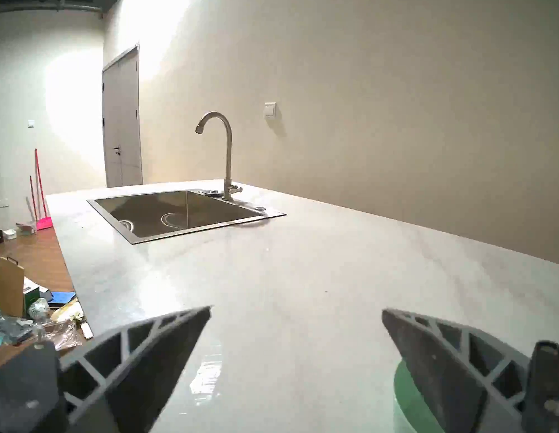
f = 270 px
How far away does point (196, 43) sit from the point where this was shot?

1907 mm

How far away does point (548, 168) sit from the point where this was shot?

717 mm

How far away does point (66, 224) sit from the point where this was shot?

633 mm

